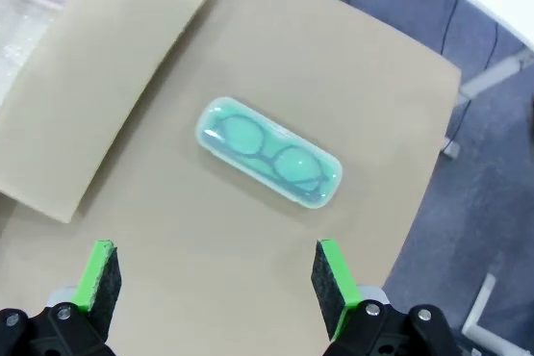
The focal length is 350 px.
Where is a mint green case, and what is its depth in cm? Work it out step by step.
Position in the image: (296, 168)
Edges: (202, 113), (334, 191)
Span in pixels = √((334 − 202)² + (191 − 113)²) = 153 px
Physical span ≈ 16.4 cm
Distance from the camera = focal length × physical span ÷ span in pixels = 350 × 16.4 ÷ 153 = 37.5 cm
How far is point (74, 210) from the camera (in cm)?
35.9
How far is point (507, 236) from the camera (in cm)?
122.1
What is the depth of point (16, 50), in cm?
40.2
